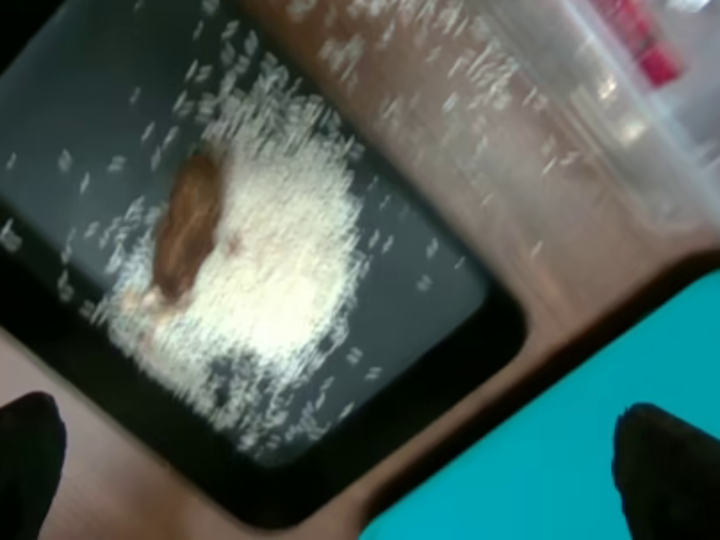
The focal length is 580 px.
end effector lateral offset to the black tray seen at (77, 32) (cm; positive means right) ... -12
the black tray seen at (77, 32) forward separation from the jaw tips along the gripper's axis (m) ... 0.20
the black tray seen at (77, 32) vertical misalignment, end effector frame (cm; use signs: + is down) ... -3
